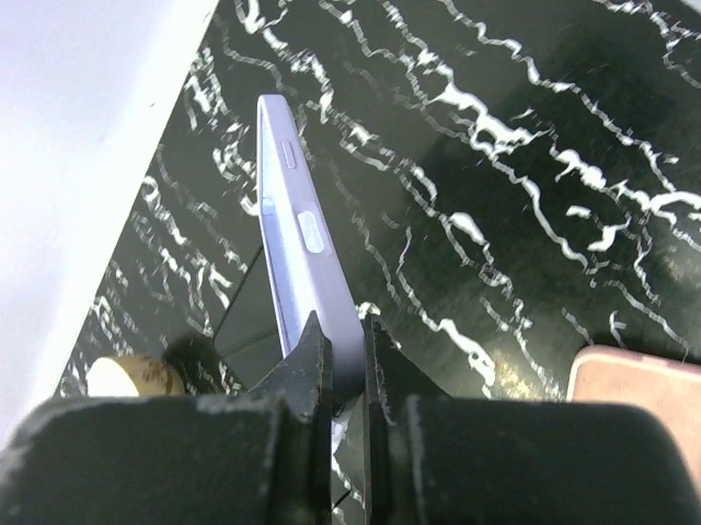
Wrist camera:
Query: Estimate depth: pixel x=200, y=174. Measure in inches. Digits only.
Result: 16.0
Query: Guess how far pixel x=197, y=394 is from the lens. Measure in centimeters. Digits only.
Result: 47.6
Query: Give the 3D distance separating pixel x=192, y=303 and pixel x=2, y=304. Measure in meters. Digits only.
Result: 0.261
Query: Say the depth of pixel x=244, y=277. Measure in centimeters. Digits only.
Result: 39.4
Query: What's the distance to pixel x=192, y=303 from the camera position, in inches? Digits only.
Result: 17.8
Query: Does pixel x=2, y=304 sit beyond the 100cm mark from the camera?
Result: no
